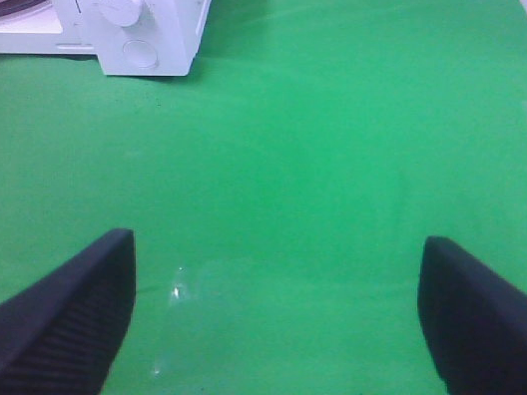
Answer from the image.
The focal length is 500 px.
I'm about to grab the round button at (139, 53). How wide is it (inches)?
approx. 1.3in
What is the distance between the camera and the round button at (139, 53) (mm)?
approx. 506mm
